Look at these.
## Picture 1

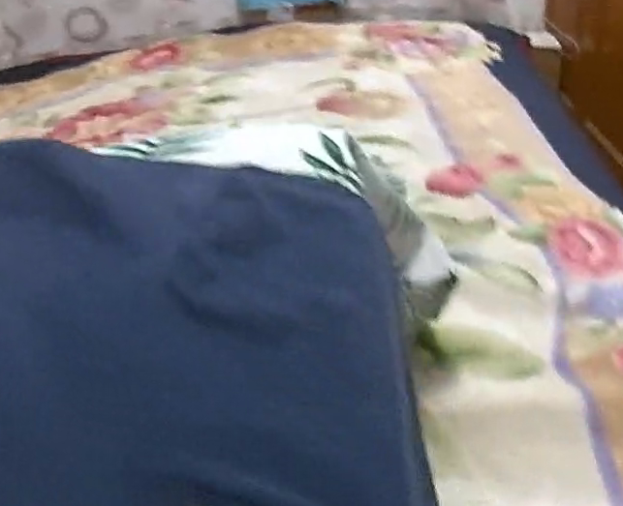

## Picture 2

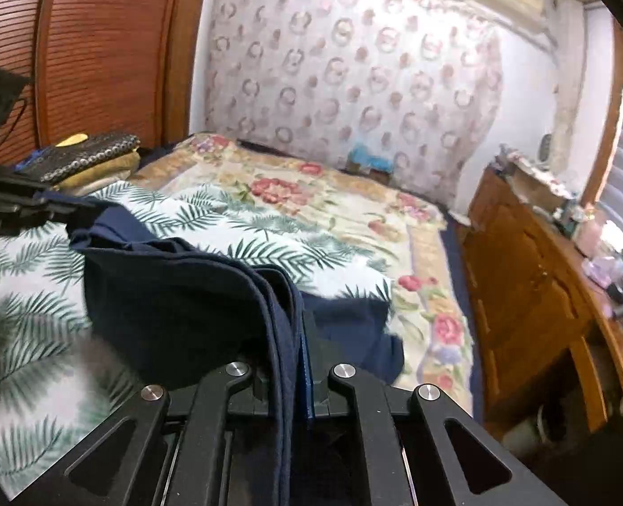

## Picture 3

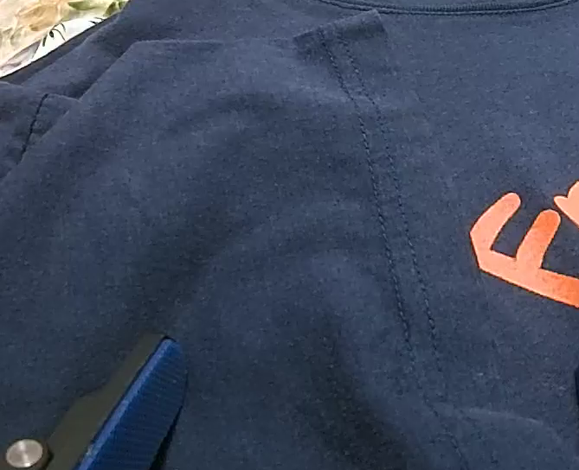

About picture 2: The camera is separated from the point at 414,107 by 1.657 meters.
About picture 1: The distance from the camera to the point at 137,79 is 1.194 meters.
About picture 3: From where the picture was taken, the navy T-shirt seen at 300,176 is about 0.147 meters away.
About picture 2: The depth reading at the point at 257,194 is 1.046 meters.
